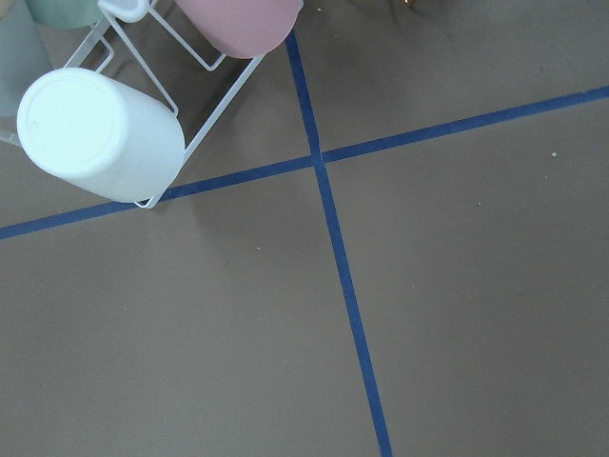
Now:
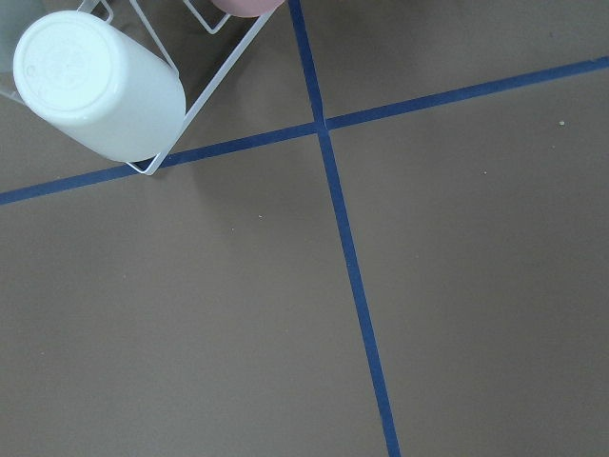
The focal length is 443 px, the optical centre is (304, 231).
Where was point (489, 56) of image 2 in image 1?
[481, 89]
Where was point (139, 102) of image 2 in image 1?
[139, 151]
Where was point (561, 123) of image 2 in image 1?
[554, 154]
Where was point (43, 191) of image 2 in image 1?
[45, 225]
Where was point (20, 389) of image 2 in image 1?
[23, 421]
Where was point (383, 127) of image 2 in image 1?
[379, 159]
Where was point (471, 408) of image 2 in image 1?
[468, 437]
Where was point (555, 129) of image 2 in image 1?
[547, 160]
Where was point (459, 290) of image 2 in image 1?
[455, 320]
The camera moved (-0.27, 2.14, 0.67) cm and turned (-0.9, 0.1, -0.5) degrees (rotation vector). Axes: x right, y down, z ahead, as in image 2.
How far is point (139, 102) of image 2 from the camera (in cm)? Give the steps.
Same point in image 1: (139, 151)
Lens distortion: small
Corrected for the turn = (139, 151) rotated by (0.9, -0.1, 0.5) degrees = (138, 142)
Parallax in y = 142 − 102 = 40 px
Pixels from centre = 142 − 231 = -89 px
Depth = (focal length × move down − pixels from centre × move ahead) ÷ parallax = (443 × 2.14 − (-89) × 0.67) ÷ 40 = (948.02 − (-59.63)) ÷ 40 = 1007.65 ÷ 40 = 25.2 cm
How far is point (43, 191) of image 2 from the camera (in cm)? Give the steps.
Same point in image 1: (45, 225)
Lens distortion: small
Corrected for the turn = (45, 225) rotated by (0.9, -0.1, 0.5) degrees = (44, 216)
Parallax in y = 216 − 191 = 25 px
Pixels from centre = 216 − 231 = -15 px
Depth = (focal length × move down − pixels from centre × move ahead) ÷ parallax = (443 × 2.14 − (-15) × 0.67) ÷ 25 = (948.02 − (-10.05)) ÷ 25 = 958.07 ÷ 25 = 38.3 cm
